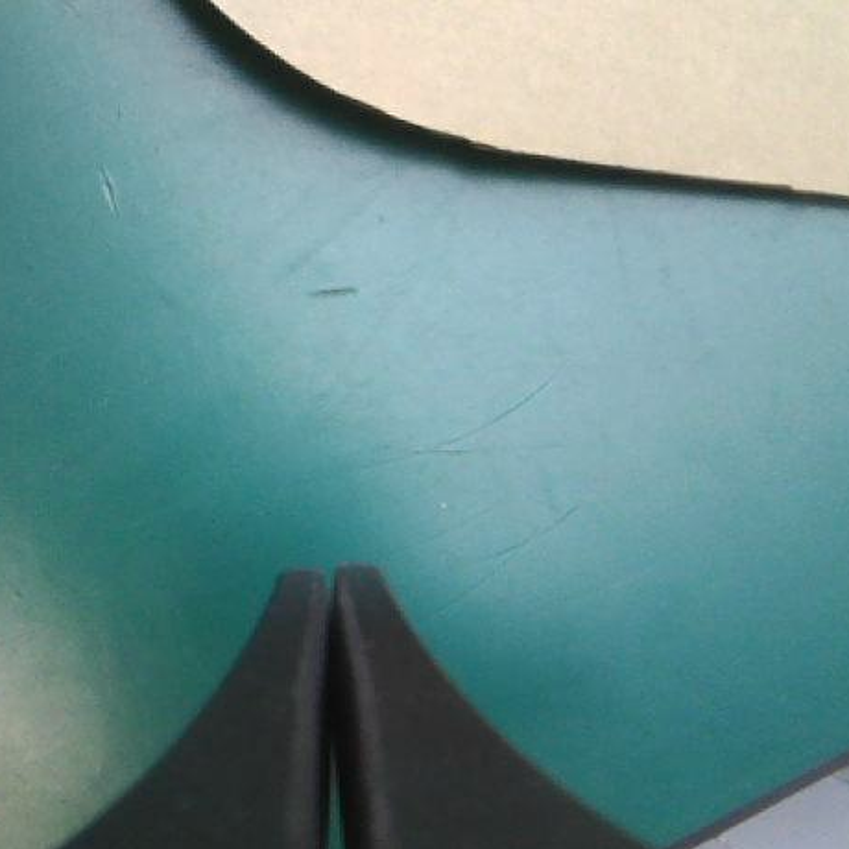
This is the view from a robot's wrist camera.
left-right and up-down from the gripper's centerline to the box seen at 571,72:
Right: 5.1 cm and up: 6.8 cm.
